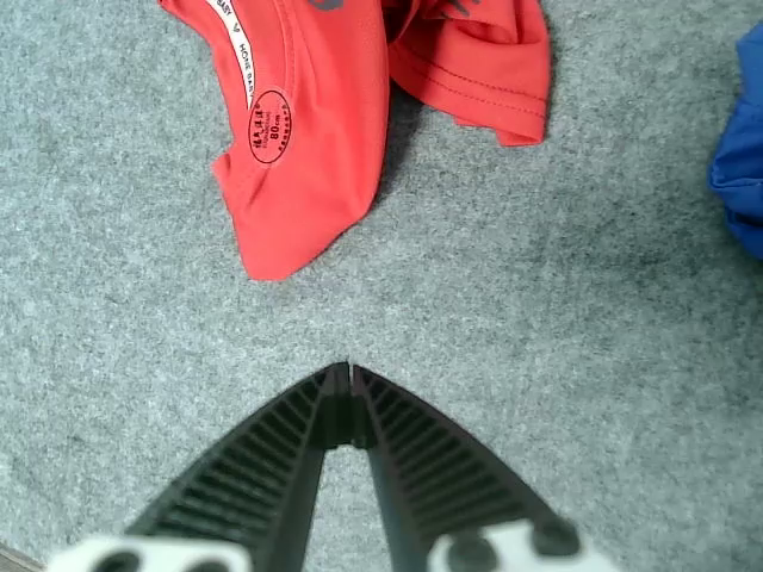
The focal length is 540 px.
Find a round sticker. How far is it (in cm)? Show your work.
Location: (268, 122)
Opposite edges: (270, 91), (270, 162)
Span in pixels = 162 - 91 = 71 px
Real span ≈ 3.3 cm
Depth = focal length * real span / span in pixels = 540 * 3.3 / 71 = 25.1 cm
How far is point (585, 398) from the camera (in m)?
0.232
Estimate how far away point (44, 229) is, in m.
0.308
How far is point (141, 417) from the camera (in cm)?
29.1
